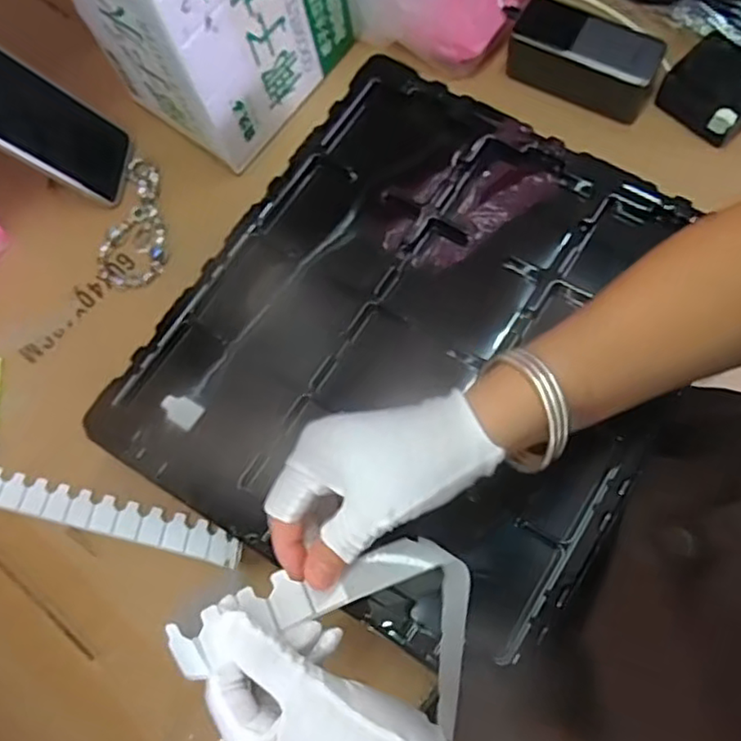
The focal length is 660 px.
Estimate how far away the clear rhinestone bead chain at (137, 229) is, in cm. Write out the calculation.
Edges: (156, 167), (112, 289)
Real span ~ 11.6 cm
Apparent span = sqrt((156 - 112)**2 + (289 - 167)**2) = 130 px
Distance from the camera = focal length * real span / apparent span = 660 * 11.6 / 130 = 58.9 cm
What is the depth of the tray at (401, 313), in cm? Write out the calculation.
Edges: (169, 309), (613, 521)
Real span ~ 35.0 cm
Apparent span = sqrt((613 - 169)**2 + (521 - 309)**2) = 492 px
Distance from the camera = focal length * real span / apparent span = 660 * 35.0 / 492 = 47.0 cm
